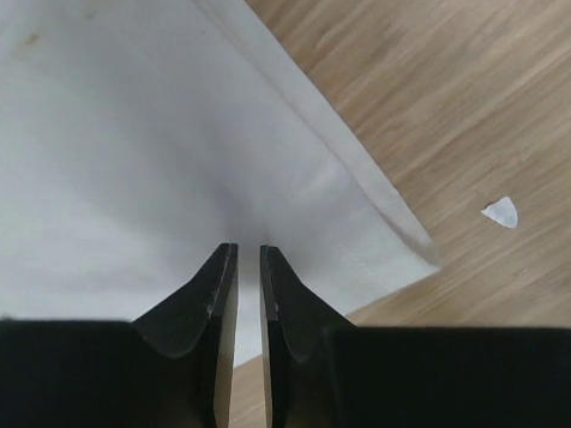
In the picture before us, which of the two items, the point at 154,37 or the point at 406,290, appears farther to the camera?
the point at 406,290

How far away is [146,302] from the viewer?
18.0 cm

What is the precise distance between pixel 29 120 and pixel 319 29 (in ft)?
0.29

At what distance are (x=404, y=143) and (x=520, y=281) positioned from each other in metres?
0.07

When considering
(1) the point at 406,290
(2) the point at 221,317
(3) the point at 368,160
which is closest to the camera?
(2) the point at 221,317

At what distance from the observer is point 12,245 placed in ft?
0.53

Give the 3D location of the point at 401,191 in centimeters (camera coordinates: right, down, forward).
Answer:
(3.7, -0.7, 15.2)

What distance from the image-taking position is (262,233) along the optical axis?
16.1cm

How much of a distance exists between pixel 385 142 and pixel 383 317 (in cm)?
7.5

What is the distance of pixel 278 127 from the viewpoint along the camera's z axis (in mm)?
139

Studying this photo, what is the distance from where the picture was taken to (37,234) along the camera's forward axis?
6.30 inches

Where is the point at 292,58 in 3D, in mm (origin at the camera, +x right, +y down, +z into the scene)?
(2, -43, 128)

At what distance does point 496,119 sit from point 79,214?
135 mm

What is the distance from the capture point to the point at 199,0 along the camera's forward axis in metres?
0.12

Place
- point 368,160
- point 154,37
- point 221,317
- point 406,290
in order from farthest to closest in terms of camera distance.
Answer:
point 406,290
point 368,160
point 154,37
point 221,317

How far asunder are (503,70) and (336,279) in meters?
0.09

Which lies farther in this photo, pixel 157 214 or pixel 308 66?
pixel 157 214

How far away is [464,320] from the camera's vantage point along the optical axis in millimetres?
187

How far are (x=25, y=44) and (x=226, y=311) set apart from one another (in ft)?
0.30

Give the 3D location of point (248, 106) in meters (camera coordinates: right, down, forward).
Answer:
(-0.011, -0.031, 0.135)

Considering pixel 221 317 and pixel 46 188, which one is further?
pixel 46 188

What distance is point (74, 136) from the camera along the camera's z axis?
139mm

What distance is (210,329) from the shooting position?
0.284ft
